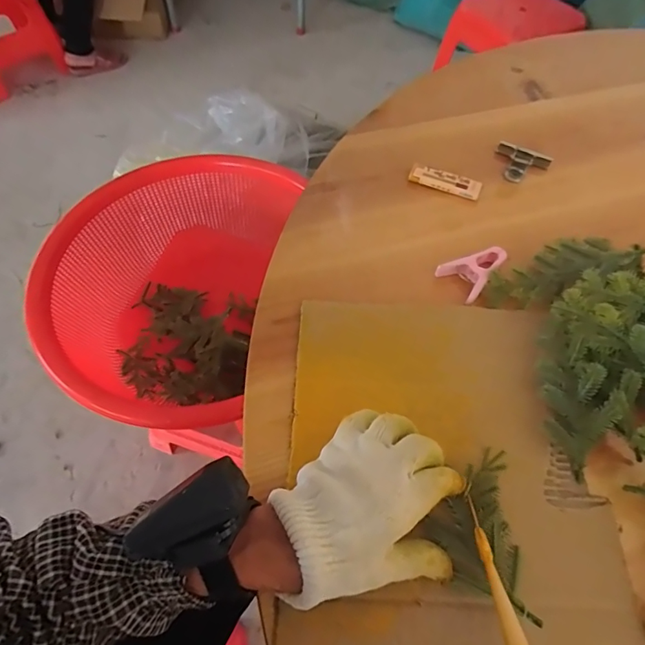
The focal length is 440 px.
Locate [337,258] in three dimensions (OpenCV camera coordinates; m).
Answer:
(0.015, -0.066, 0.454)

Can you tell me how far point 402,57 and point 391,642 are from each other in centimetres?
233.4

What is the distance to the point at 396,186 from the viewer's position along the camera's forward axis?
1.665 ft

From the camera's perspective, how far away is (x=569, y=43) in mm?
686

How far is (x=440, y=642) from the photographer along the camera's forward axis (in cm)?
28.0

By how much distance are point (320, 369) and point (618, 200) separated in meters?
0.39

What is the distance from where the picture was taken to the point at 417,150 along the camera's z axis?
53.5 cm

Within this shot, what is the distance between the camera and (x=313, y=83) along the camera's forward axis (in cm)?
200.6

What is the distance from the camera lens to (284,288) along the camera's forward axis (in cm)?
41.8

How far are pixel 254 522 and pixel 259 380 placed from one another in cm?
12.5

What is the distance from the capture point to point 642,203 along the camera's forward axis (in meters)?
0.49

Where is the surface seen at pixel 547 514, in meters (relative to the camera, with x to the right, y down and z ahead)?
(0.163, 0.139, 0.322)

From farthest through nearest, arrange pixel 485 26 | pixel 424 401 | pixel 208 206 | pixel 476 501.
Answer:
pixel 485 26
pixel 208 206
pixel 424 401
pixel 476 501

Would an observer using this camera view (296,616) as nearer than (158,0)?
Yes

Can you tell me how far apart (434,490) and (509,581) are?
0.07 metres

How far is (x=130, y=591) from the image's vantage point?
0.26 metres

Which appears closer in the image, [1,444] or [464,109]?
[464,109]

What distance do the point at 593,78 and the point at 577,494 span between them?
57.7 cm

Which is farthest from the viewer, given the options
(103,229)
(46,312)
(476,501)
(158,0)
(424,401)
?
(158,0)

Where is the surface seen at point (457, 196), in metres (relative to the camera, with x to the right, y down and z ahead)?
(0.151, -0.140, 0.494)

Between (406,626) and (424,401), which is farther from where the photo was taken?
(424,401)

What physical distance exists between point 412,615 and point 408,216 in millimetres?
367

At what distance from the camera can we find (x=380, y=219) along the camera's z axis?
48.5 centimetres
